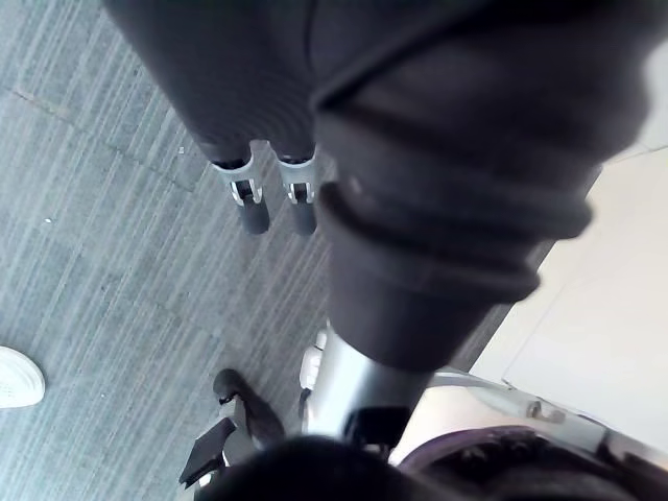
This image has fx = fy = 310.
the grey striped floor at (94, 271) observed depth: 0.556m.
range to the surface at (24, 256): 0.549m.
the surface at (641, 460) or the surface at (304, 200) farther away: The surface at (304, 200).
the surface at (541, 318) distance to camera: 0.518m.
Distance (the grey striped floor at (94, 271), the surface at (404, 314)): 0.664m.
